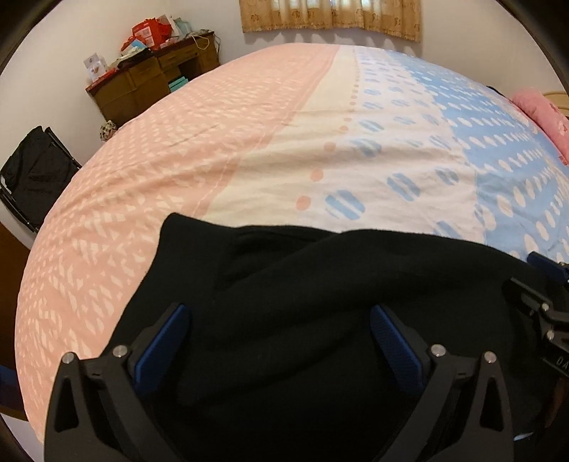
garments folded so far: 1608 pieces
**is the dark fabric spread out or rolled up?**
it's spread out, with some wrinkles and folds in it.

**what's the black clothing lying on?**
the bed with the patterned sheet

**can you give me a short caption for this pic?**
a piece of dark clothing laid out on a patterned bed, with gripper jaws in the foreground.

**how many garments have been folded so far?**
1608 pieces have been folded so far.

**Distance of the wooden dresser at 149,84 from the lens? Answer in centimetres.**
around 101.5cm

